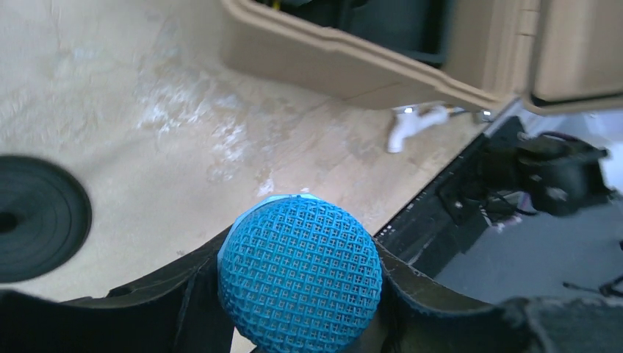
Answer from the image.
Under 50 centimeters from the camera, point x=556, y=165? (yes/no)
Yes
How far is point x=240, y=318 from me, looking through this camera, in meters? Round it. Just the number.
0.08
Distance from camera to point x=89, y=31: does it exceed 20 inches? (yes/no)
No
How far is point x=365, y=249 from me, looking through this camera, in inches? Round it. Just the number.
4
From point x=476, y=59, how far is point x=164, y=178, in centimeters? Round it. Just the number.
31
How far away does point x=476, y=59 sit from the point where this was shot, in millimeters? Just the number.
269
